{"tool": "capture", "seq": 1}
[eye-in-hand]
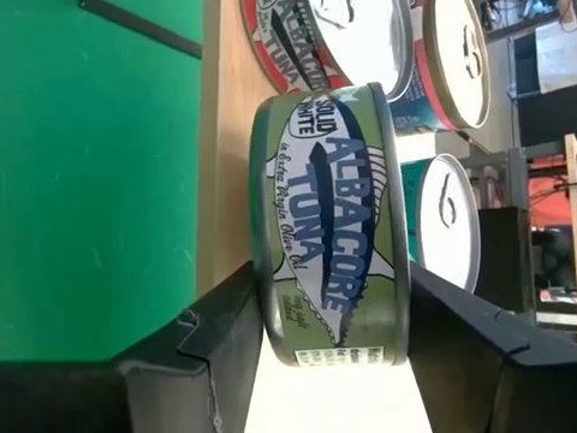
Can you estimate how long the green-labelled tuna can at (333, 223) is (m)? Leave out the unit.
0.069
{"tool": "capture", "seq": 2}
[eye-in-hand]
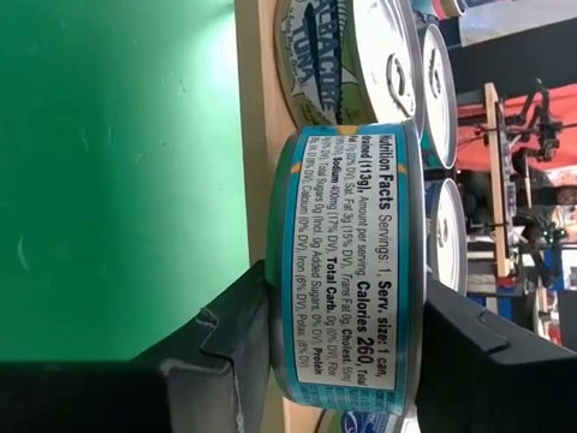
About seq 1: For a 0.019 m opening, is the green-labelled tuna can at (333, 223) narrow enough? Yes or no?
No.
